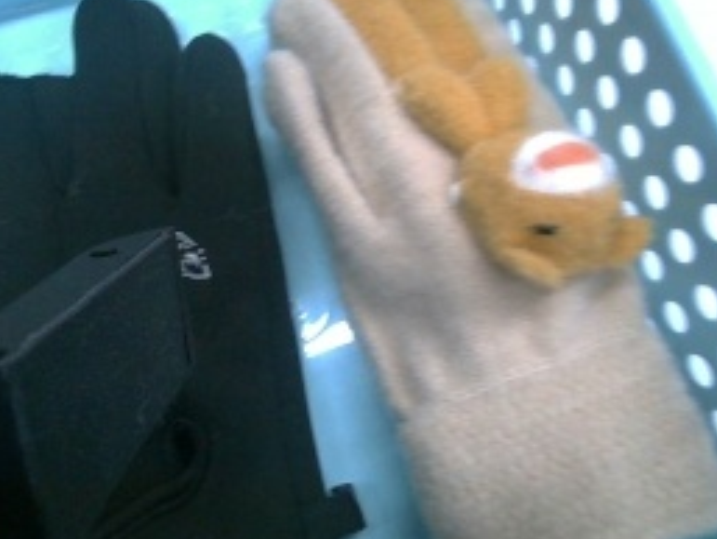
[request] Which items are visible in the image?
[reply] A black glove, a beige glove, an orange-brown plush animal, a perforated basket and a dark angular object are visible.
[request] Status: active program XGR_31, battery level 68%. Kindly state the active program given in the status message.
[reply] XGR_31
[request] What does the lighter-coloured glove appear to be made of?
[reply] It appears to be made of a soft, woolly or fleece-like fabric.
[request] Please tell me whether the black glove at (140, 199) or the beige woolly glove at (497, 367) is farther from the camera.
[reply] I'd go with the black glove.
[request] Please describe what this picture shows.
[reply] The picture shows a black glove and a beige glove with a small orange-brown plush animal on it, lying in a blue-toned container with perforated sides, with a dark object in the lower left.
[request] Compute the depth of the point at (534, 171) in camera coordinates. Measure in mm.
[reply] Roughly 135 mm.
